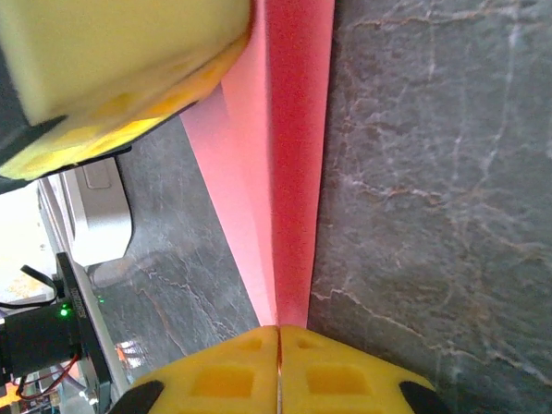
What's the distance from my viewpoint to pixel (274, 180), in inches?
3.1

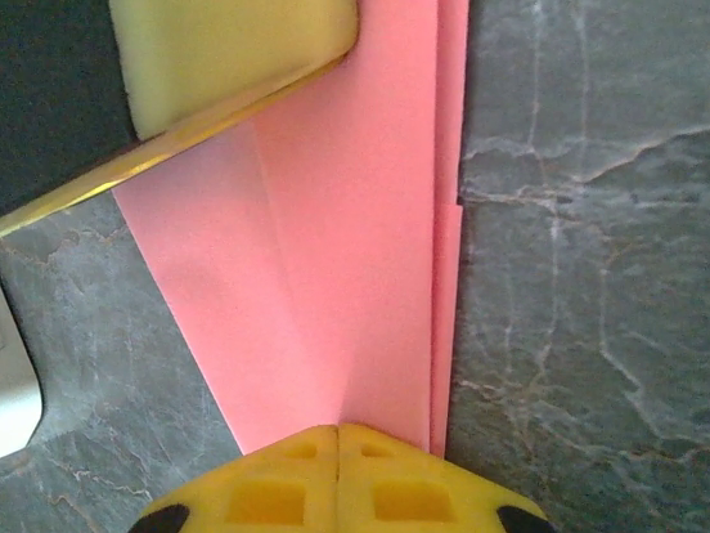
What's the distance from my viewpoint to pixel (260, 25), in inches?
2.5

